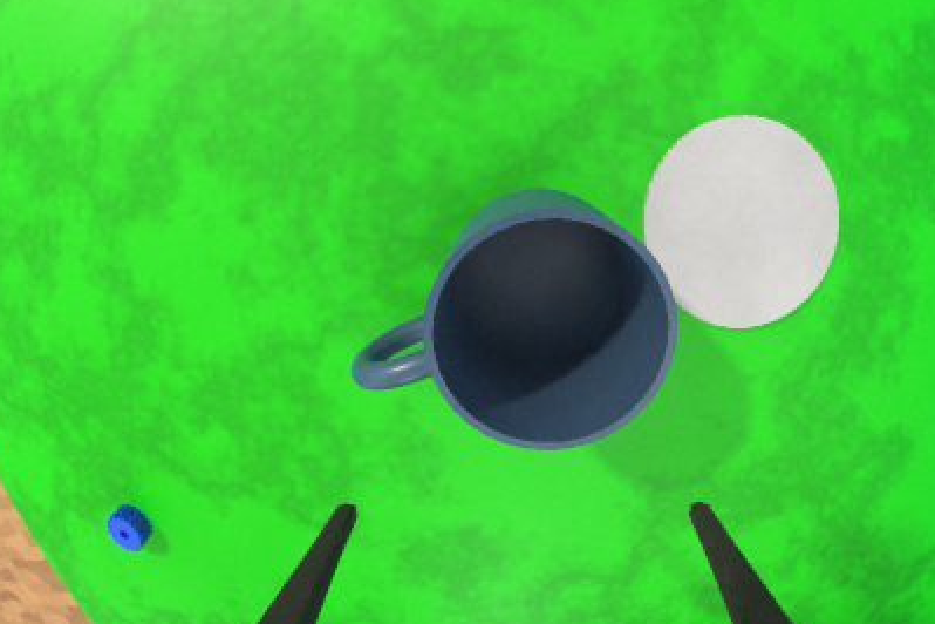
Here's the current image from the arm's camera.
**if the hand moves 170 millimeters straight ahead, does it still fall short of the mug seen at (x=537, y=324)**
No

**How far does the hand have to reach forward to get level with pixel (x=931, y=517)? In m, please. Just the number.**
0.149

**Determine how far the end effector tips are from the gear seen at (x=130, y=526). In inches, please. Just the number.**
11.4

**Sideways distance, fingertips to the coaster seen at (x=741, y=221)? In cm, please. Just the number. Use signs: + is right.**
9.6

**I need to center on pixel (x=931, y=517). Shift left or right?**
right

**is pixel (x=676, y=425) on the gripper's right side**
Yes

